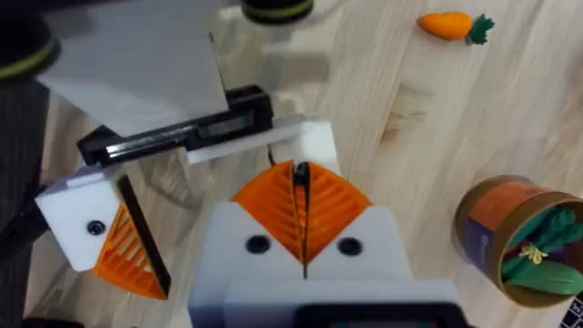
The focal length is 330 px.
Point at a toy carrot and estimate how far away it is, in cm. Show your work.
Position in the image: (450, 25)
Endpoints: (418, 22), (487, 30)
Size in the image = sqrt((487 - 418)^2 + (30 - 22)^2) = 69 px
True size ≈ 7.4 cm
Depth = focal length * true size / size in the image = 330 * 7.4 / 69 = 35.4 cm
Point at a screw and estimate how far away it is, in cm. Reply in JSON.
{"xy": [96, 227], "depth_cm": 19.8}
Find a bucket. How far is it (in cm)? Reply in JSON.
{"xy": [506, 199], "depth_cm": 38.9}
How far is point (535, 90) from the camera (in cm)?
42.3
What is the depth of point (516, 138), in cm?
43.7
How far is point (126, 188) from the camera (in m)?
0.209
